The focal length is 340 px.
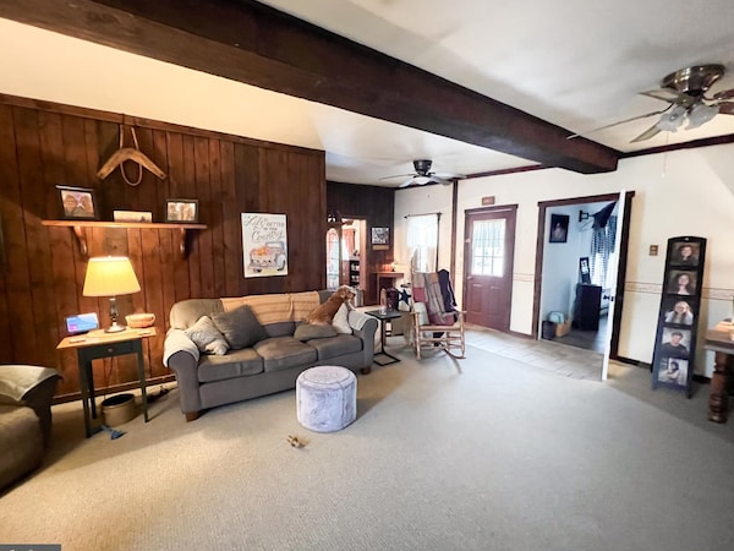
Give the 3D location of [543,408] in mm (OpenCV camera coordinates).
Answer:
(1574, 1189, 3043)

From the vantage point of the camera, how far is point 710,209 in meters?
3.64

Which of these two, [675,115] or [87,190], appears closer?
[675,115]

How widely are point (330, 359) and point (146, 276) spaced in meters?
2.02

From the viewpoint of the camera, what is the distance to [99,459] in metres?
2.21

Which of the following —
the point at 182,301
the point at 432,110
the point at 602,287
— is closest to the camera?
the point at 432,110

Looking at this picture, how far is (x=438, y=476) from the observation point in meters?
2.12

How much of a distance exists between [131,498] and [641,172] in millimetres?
5668

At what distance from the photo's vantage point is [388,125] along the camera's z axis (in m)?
3.25

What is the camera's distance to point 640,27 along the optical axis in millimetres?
1775

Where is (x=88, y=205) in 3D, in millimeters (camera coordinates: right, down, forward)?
(-2429, -611, 2871)

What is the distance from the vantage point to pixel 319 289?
444 cm

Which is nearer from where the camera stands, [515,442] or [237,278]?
[515,442]

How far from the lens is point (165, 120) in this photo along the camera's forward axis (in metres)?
3.21

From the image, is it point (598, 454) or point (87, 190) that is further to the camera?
point (87, 190)

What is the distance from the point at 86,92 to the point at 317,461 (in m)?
3.26

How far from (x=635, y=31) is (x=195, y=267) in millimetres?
3837

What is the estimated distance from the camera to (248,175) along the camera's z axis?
149 inches

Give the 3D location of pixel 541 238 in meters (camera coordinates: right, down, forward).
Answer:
(2.58, -0.55, 5.11)

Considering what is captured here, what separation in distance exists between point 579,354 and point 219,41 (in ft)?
16.6

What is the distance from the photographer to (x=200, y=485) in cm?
200

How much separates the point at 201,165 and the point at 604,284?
7303 mm

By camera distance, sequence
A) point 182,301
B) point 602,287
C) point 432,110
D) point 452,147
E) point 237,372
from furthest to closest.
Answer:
point 602,287
point 452,147
point 182,301
point 237,372
point 432,110
